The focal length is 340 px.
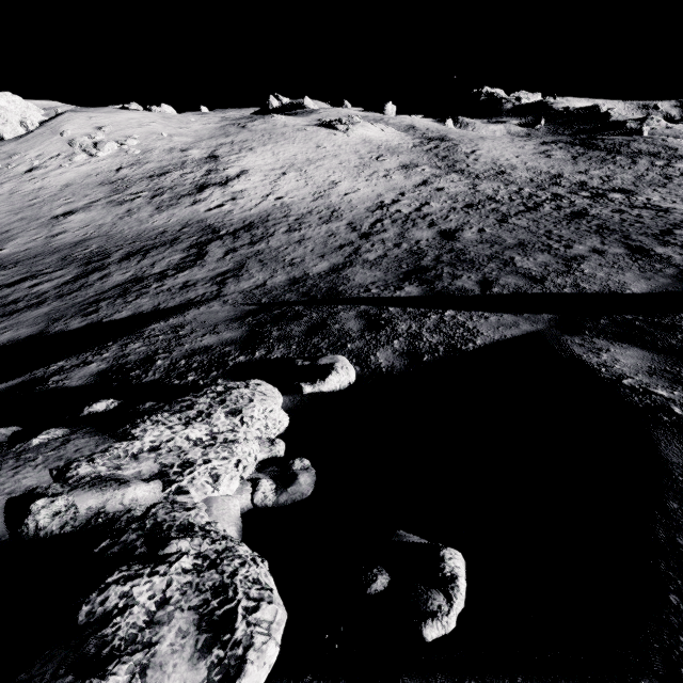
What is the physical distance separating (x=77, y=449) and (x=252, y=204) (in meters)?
18.6

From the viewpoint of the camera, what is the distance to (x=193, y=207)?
18234 millimetres

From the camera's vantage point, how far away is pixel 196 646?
3.82 feet

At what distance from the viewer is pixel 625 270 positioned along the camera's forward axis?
7.73 metres

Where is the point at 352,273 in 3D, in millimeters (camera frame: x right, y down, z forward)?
(313, -1891, 9531)

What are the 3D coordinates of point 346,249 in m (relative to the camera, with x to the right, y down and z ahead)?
(0.17, -3.25, 12.02)

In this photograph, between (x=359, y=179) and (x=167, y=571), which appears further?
(x=359, y=179)

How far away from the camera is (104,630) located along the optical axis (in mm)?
1165

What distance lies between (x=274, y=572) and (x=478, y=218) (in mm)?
15538

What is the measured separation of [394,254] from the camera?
11.2 m

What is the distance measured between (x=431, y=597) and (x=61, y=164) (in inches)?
1287

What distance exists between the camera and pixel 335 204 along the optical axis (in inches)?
722

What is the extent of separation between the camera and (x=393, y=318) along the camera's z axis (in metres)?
6.21

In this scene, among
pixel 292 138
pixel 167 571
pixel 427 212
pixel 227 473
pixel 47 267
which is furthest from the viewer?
pixel 292 138

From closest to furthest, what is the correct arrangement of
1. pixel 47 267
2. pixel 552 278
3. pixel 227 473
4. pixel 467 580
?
pixel 467 580 < pixel 227 473 < pixel 552 278 < pixel 47 267

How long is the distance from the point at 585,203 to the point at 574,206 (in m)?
1.20

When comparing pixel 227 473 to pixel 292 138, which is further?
pixel 292 138

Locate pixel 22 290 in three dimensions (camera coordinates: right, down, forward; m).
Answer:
(-10.11, -1.61, 10.84)

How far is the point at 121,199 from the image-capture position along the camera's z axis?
19.5 metres

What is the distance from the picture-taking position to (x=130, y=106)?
35.9 meters

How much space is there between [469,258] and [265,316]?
6.05 metres

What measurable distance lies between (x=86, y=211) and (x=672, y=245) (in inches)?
962

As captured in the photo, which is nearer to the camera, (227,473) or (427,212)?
(227,473)
